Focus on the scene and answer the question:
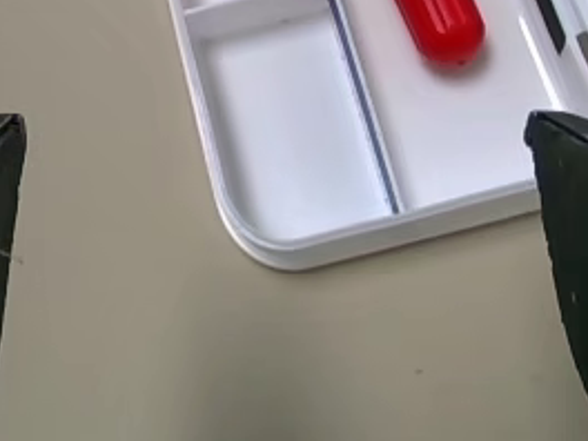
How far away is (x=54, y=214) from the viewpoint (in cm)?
20.6

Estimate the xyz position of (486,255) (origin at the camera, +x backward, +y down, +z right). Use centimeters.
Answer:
(-20.0, 0.7, 4.2)

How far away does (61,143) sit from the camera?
0.210m

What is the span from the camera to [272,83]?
207 millimetres

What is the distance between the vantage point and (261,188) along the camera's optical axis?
201mm

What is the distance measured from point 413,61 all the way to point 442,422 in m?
0.080

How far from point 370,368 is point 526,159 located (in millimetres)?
57

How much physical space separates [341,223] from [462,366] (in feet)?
0.126

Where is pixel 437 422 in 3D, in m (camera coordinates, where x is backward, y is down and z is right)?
(-0.191, 0.041, 0.029)

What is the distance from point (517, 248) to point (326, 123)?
1.97 inches

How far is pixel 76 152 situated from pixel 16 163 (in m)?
0.098

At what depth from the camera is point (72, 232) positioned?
8.04 inches

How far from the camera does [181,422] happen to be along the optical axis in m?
0.193

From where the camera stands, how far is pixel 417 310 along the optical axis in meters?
0.197

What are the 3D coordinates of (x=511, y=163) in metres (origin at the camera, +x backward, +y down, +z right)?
(-0.198, -0.013, 0.047)

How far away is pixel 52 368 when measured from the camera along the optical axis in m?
0.196

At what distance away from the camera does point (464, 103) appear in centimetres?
20.2
